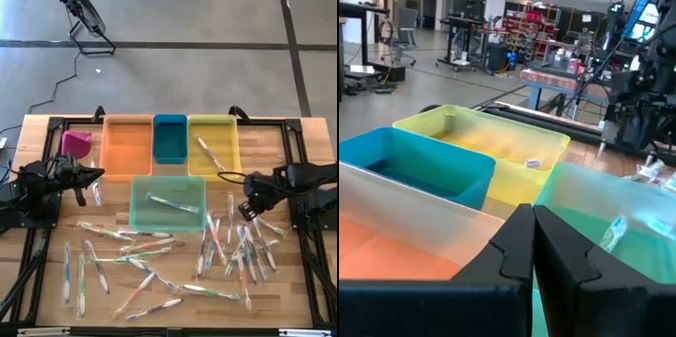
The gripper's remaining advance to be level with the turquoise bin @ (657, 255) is 23.6 cm.
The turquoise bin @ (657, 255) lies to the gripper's right.
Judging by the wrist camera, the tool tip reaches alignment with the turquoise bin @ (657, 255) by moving down.
